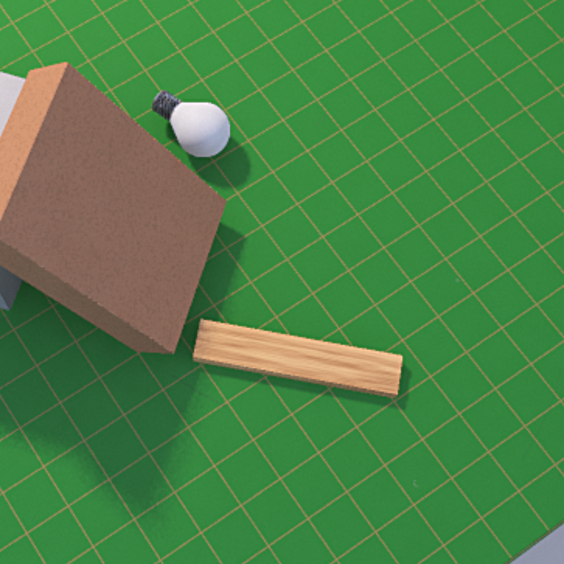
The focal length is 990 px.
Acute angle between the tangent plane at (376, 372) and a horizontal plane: 0°
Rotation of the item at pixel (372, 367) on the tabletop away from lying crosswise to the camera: 10°
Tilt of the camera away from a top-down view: 22°
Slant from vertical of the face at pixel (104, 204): 39°
